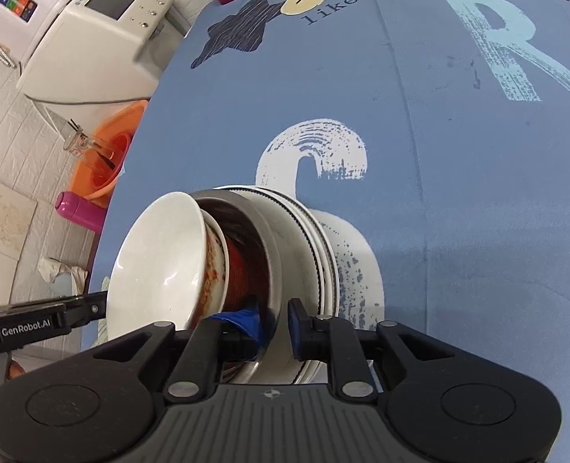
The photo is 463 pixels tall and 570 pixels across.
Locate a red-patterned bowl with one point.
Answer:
(214,274)

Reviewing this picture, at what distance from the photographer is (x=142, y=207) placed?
0.345m

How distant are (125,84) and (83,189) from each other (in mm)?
324

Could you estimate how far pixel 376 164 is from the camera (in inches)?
8.49

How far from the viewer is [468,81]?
19.7cm

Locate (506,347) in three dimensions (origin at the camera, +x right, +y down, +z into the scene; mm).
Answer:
(134, 69, 132)

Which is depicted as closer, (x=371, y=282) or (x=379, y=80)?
(x=371, y=282)

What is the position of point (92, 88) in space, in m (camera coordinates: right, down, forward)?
(-0.504, -0.380, 0.596)

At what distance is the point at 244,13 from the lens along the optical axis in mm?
439

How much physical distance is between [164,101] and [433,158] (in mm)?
423

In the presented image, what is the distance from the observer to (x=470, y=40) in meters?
0.206

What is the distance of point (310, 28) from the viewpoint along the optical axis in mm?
321

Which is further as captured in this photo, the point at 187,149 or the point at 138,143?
the point at 138,143

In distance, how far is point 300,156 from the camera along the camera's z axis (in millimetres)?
252

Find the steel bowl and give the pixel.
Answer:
(269, 250)

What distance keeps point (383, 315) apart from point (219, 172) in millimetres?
209

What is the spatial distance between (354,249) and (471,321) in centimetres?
9.4

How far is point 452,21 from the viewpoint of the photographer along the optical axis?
22.3 cm

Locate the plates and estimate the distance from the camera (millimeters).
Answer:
(321,258), 149 millimeters

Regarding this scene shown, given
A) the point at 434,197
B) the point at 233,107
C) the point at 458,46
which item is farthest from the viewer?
the point at 233,107
